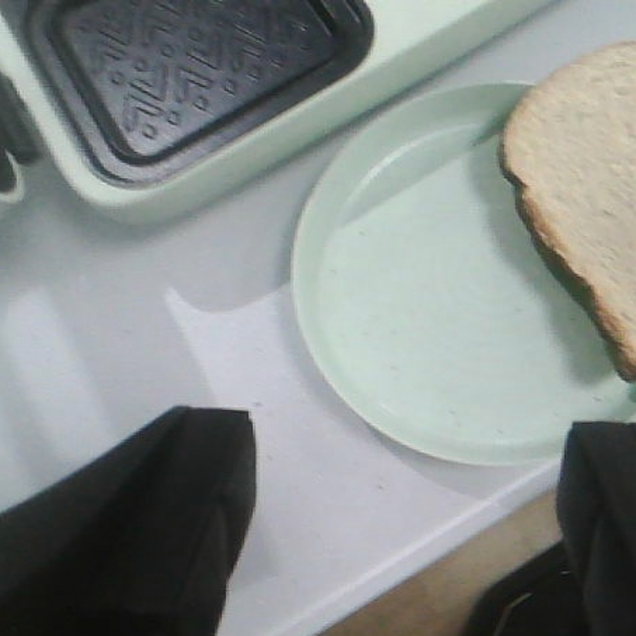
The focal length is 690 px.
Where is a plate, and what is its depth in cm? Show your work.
Pixel: (442, 329)
Endpoints: (369, 126), (544, 457)
Size in the image = √((544 - 369)² + (457 - 126)²) = 374 px
Real size ≈ 17.4 cm
Depth = focal length × real size / size in the image = 690 × 17.4 / 374 = 32.1 cm
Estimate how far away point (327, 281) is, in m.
0.320
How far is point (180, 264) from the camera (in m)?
0.338
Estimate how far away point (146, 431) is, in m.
0.100
